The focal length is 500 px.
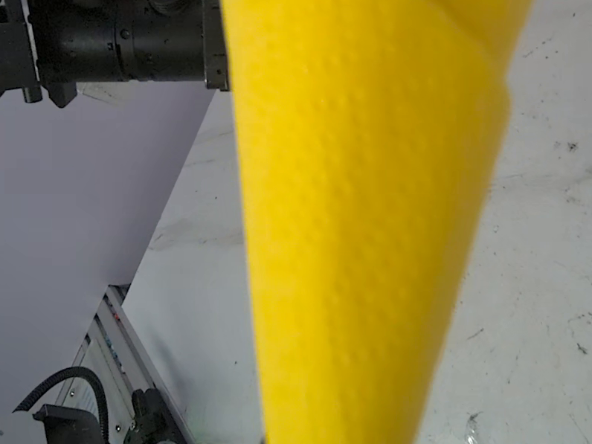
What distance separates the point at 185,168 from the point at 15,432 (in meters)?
0.354

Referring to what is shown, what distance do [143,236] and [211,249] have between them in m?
0.213

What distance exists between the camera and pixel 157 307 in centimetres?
66.5

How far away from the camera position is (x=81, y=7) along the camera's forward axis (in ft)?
0.984

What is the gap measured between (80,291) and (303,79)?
78.0 cm

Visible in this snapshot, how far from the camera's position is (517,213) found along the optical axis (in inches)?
13.25

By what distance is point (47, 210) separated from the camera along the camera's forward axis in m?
0.696

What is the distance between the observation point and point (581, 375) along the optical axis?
0.961ft

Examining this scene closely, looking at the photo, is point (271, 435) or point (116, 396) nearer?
point (271, 435)

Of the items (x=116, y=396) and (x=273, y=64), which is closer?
(x=273, y=64)

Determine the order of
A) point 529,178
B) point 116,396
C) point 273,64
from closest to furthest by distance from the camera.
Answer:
point 273,64 → point 529,178 → point 116,396

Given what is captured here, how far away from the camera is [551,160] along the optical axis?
0.325 metres

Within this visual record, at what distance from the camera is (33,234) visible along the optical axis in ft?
2.289

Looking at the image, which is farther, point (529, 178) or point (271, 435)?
point (529, 178)

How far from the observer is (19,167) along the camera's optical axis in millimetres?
657

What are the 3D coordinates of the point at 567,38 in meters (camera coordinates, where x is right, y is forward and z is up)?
(0.195, 0.331, 0.123)

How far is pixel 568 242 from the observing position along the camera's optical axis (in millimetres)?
309

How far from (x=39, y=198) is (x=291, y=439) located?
710 millimetres

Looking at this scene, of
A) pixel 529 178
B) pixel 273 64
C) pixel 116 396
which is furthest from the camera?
pixel 116 396

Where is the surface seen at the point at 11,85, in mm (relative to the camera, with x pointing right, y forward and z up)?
(-160, 287, 74)

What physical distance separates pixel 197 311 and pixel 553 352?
391mm

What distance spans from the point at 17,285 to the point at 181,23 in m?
0.537

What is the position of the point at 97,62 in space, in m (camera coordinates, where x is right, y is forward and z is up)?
(-0.122, 0.307, 0.094)
